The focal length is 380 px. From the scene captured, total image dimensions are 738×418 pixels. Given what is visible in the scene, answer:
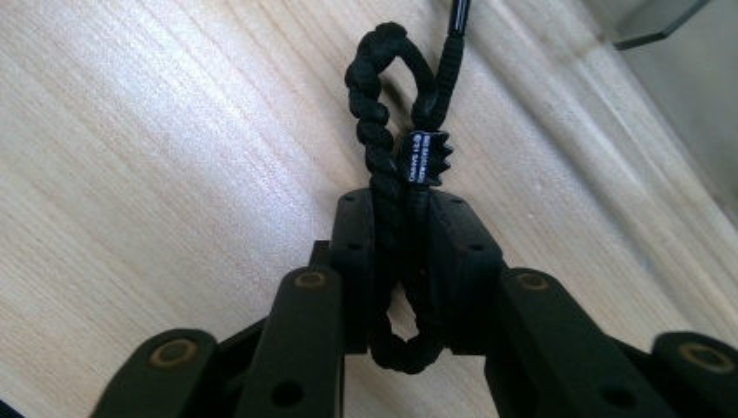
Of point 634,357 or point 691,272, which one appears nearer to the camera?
point 634,357

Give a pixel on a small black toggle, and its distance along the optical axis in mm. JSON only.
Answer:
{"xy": [423, 157], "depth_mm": 85}

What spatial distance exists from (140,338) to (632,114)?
0.519 feet

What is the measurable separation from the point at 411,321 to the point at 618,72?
85 millimetres

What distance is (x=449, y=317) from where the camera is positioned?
0.077m

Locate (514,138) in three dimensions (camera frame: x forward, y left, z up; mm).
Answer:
(102, -40, 19)

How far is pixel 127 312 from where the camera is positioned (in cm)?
11.6

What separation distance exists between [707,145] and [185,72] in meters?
0.142

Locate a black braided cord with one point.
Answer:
[380, 108]

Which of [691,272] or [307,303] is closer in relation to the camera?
[307,303]

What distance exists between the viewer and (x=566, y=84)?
0.324 ft

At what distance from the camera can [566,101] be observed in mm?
100

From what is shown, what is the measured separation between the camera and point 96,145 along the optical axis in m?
0.104

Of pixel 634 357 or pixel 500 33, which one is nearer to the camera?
pixel 634 357

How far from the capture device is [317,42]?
97 mm

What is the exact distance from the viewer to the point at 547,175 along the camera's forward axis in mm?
105

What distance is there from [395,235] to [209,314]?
67mm

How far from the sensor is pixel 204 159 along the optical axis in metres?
0.104

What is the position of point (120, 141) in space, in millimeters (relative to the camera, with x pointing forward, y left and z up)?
(104, 68, 18)
